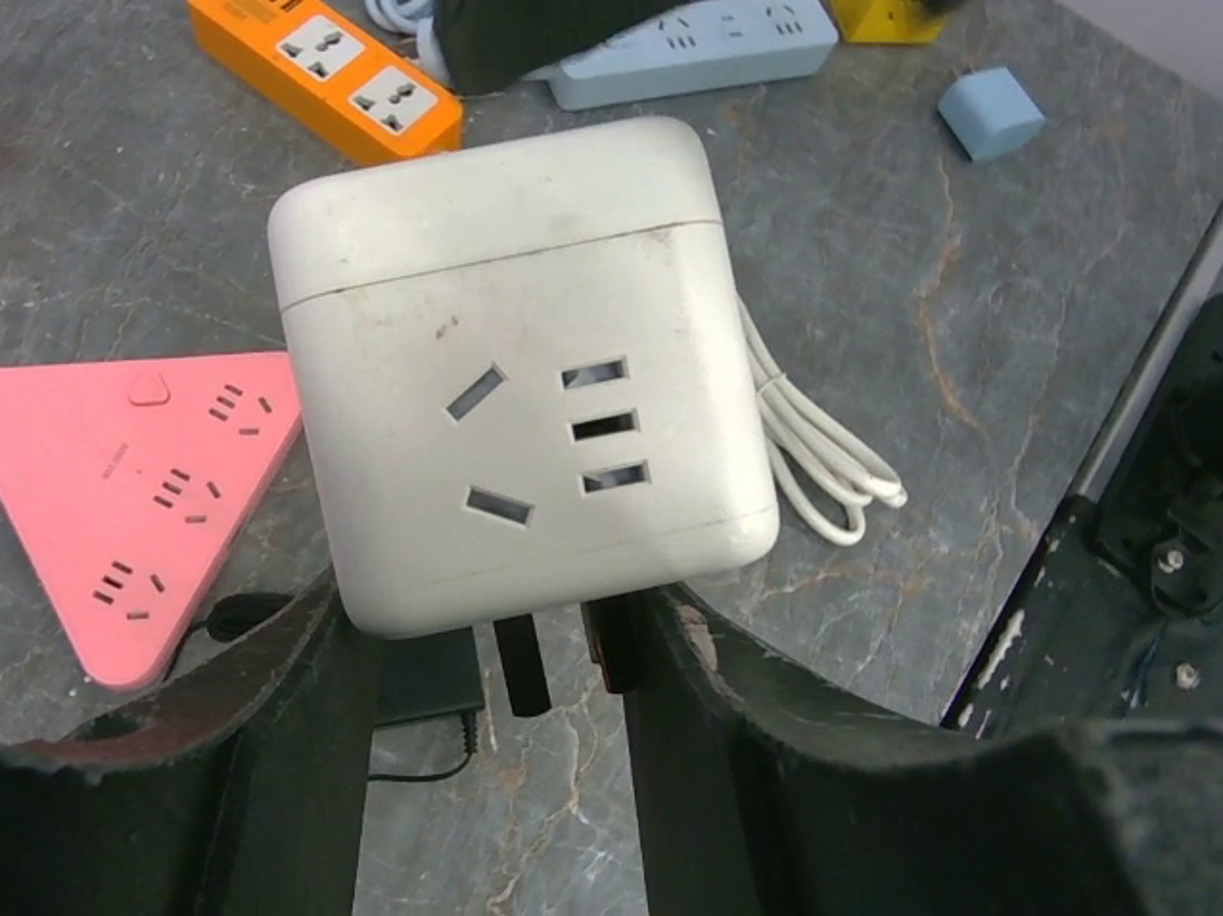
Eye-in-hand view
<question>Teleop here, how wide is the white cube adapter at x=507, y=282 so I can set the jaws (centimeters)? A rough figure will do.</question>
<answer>5 centimeters</answer>
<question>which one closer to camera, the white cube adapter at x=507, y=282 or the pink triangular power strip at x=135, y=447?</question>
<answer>the white cube adapter</answer>
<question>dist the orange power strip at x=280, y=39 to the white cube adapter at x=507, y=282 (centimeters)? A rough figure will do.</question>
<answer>40 centimeters</answer>
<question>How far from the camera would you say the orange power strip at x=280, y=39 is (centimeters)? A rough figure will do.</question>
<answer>42 centimeters</answer>
